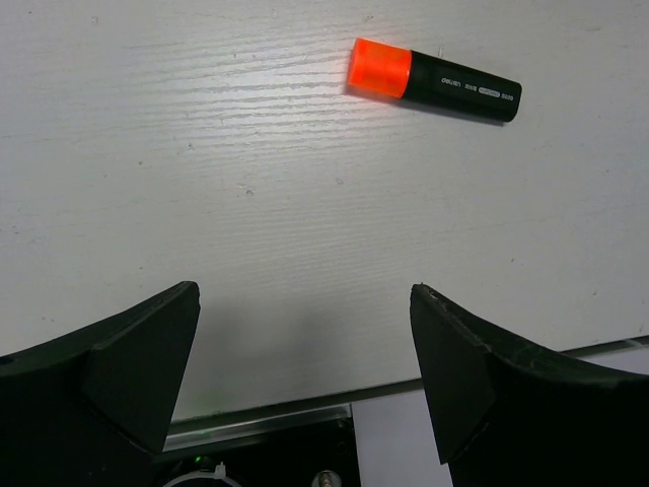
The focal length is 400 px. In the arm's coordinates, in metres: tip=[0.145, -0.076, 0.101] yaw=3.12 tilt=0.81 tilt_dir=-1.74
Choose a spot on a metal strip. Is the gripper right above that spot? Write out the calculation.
Metal strip: pixel (274, 413)
Spot straight below the gripper: (285, 262)
Gap right in the image ≈ -0.008 m
Gap up in the image ≈ -0.096 m
Image right, in the arm's axes = (cos(yaw), sin(yaw)) = (cos(3.12), sin(3.12)) = (-1.000, 0.022)
Image up, in the arm's axes = (-sin(yaw), cos(yaw)) = (-0.022, -1.000)
Move = gap right * image right + gap up * image up = -0.008 * (-1.000, 0.022) + (-0.096) * (-0.022, -1.000) = (0.010, 0.096) m
Target = tip + move = (0.145, -0.076) + (0.010, 0.096) = (0.155, 0.020) m
Length of the move = sqrt(0.010^2 + 0.096^2) = 0.097 m
Lined up (within 0.02 m)? 0.097 >= 0.02, so no
